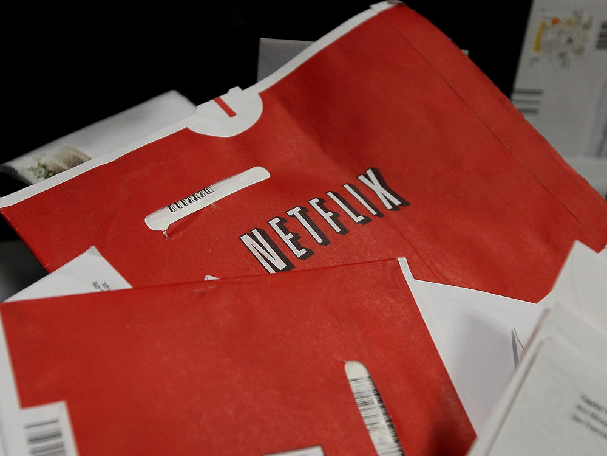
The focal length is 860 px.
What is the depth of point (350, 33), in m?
0.422
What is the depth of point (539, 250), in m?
0.367
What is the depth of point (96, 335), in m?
0.288
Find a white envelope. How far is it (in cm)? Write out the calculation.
Location: (474, 338)
Opposite edges: (404, 258), (501, 393)
Span in the image = sqrt((501 - 404)**2 + (393 - 258)**2) = 166 px
Actual span ~ 6.3 cm
Depth = focal length * actual span / span in the image = 860 * 6.3 / 166 = 32.6 cm
